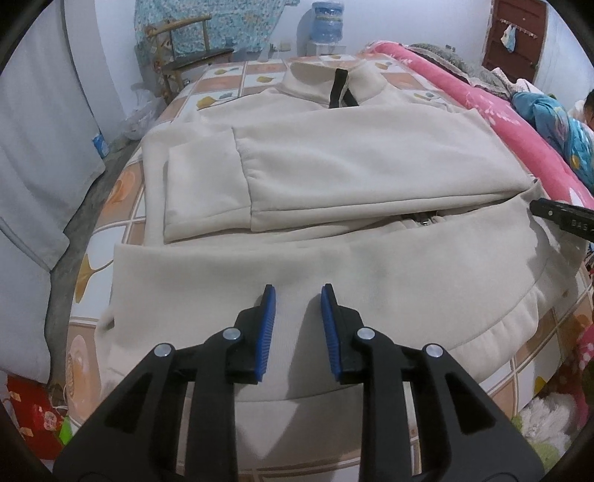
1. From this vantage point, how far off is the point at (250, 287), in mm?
That's 127 mm.
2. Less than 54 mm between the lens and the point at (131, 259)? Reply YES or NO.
NO
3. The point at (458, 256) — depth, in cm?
Maybe 13.6 cm.
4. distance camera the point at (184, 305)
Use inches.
Estimated at 4.7 in.
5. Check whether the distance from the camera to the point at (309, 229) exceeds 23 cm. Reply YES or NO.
NO
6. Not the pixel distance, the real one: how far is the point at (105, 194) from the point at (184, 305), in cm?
approx 127.0 cm
